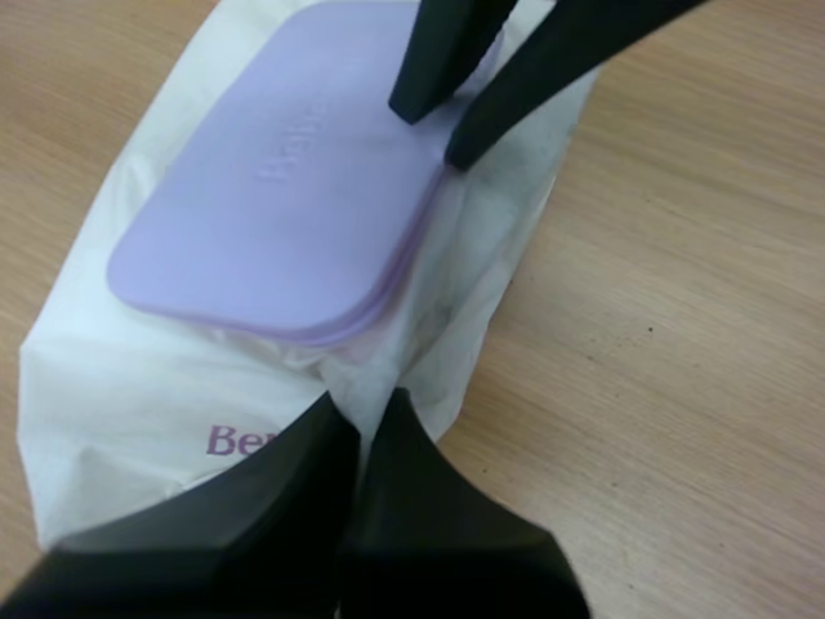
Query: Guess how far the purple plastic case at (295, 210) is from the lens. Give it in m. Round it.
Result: It's 0.11 m away.
